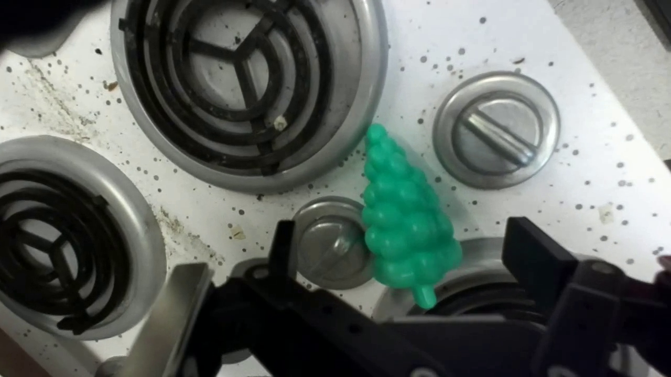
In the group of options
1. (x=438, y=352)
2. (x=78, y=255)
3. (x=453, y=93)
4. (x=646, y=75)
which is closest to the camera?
(x=438, y=352)

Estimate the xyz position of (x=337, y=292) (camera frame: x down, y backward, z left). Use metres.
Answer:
(0.059, -0.216, -0.002)

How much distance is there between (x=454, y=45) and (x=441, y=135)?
0.130 feet

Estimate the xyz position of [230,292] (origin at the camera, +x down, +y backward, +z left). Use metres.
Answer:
(0.030, -0.113, 0.031)

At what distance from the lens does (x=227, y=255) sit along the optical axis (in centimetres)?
22.4

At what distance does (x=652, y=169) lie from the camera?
0.560 feet

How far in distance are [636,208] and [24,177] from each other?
0.315m

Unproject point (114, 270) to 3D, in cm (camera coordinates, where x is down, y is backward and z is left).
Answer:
(4.8, -22.5, 12.9)

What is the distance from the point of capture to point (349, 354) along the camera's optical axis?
0.077 metres

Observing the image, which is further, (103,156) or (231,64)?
(103,156)

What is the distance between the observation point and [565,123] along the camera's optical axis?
0.171 m

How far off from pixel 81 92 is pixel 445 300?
22.1cm

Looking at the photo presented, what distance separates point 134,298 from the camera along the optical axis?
0.233m

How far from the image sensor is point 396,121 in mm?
184

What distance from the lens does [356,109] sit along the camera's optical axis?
174mm

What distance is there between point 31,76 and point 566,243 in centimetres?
29.4

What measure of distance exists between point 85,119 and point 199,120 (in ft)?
0.257

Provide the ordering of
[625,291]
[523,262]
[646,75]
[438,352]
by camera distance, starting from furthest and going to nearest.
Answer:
1. [646,75]
2. [523,262]
3. [625,291]
4. [438,352]

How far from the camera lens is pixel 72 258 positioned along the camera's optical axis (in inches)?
9.18

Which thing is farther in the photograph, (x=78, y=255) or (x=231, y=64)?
(x=78, y=255)

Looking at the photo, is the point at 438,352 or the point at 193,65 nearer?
the point at 438,352

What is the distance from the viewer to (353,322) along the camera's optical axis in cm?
8.6

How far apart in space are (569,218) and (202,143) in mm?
182
